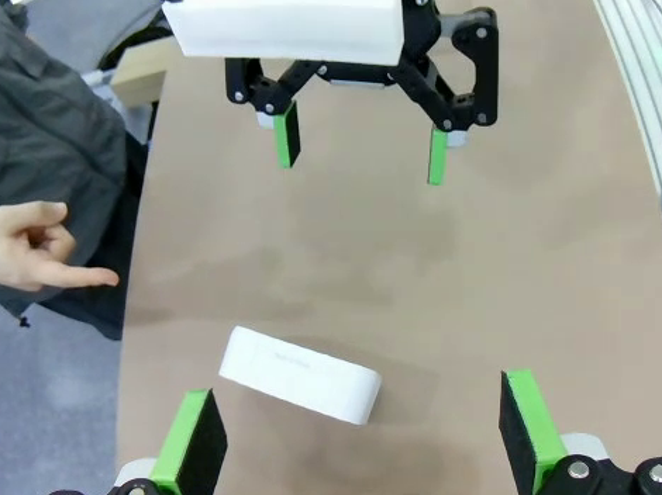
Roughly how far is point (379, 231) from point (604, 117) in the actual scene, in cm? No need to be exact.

~30 cm.

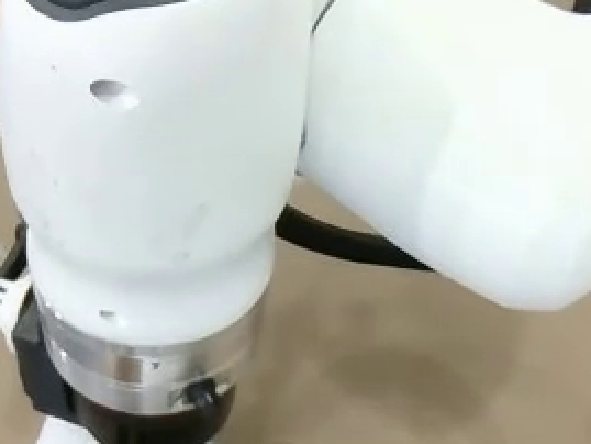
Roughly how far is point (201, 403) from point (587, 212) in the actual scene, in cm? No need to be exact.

~16 cm.

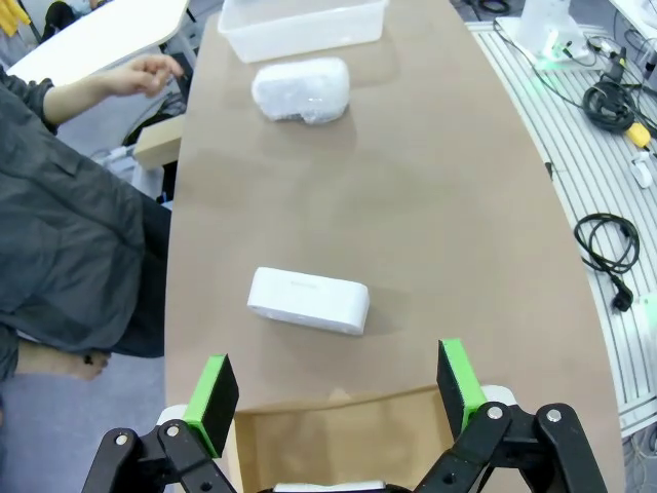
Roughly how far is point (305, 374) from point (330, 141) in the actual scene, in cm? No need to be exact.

~35 cm.

